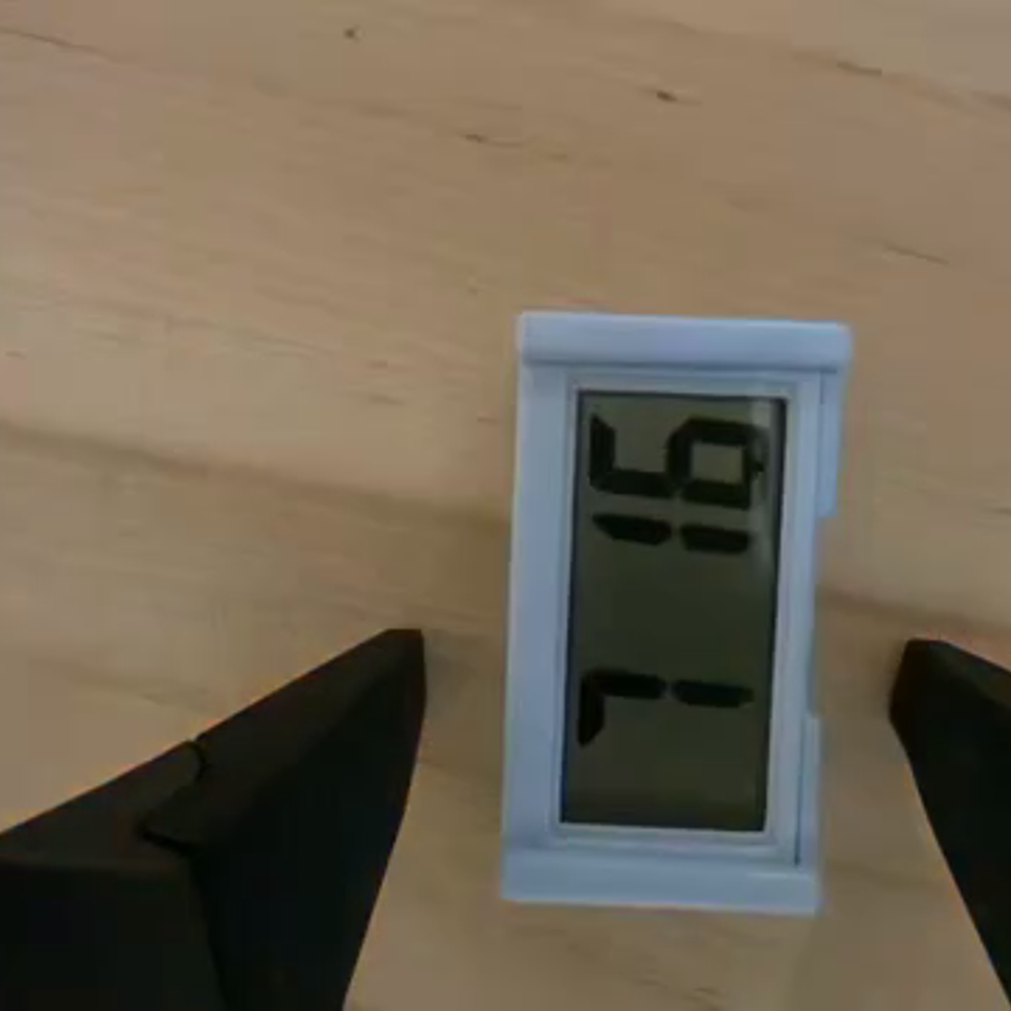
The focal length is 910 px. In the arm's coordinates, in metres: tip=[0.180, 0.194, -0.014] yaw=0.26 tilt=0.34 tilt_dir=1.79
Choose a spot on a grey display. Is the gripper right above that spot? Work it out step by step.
Grey display: pixel (683, 610)
Where the gripper would land: (659, 672)
Offset right in the image ≈ 0.001 m
Offset up in the image ≈ 0.009 m
Image right, in the arm's axes = (cos(yaw), sin(yaw)) = (cos(0.26), sin(0.26)) = (0.966, 0.257)
Image up, in the arm's axes = (-sin(yaw), cos(yaw)) = (-0.257, 0.966)
Move = offset right × image right + offset up × image up = 0.001 × (0.966, 0.257) + 0.009 × (-0.257, 0.966) = (-0.001, 0.009) m
New position = tip + move = (0.180, 0.194) + (-0.001, 0.009) = (0.179, 0.203) m
Distance to move = √((-0.001)² + 0.009²) = 0.009 m
Lined up (within 0.02 m)? 0.009 < 0.02, so yes
